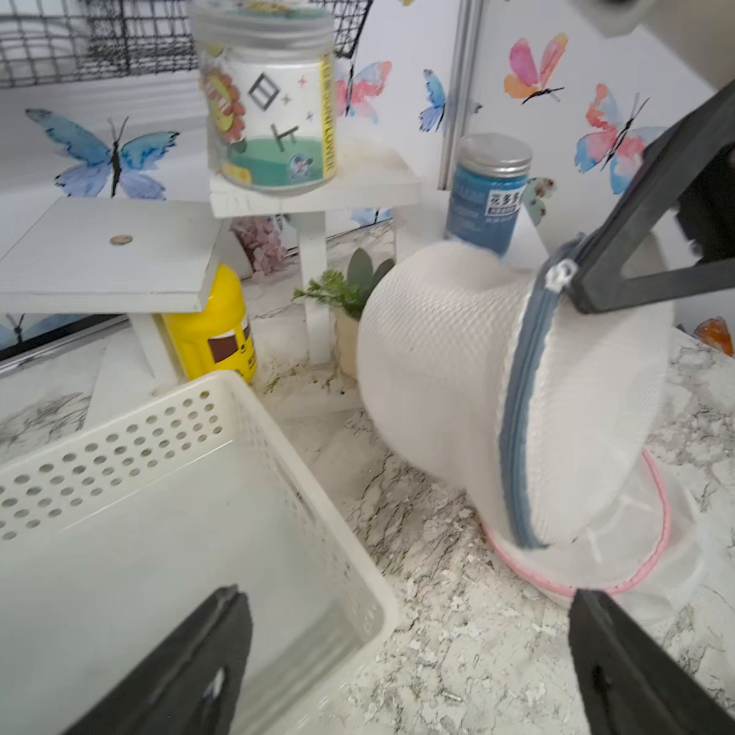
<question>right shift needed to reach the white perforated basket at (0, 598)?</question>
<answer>No</answer>
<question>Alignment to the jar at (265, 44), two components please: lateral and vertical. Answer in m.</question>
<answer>Left: 0.077 m, up: 0.137 m</answer>
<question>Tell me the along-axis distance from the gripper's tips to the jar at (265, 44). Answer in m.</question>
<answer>0.213 m</answer>
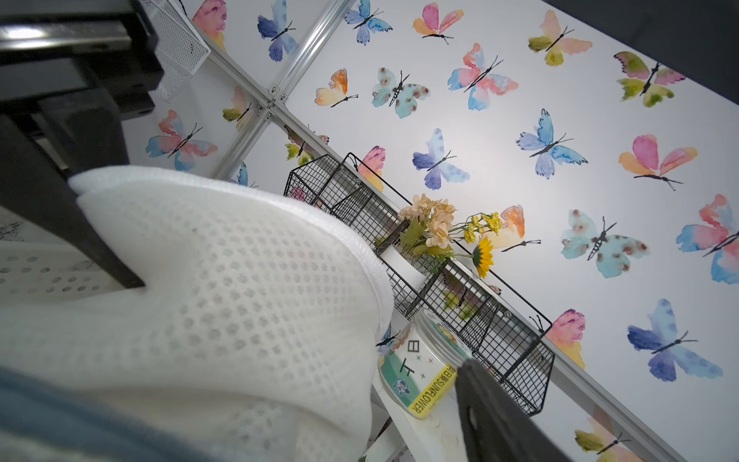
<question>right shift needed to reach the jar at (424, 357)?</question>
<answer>Yes</answer>
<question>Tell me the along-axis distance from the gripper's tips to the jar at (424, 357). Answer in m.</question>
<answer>0.139 m</answer>
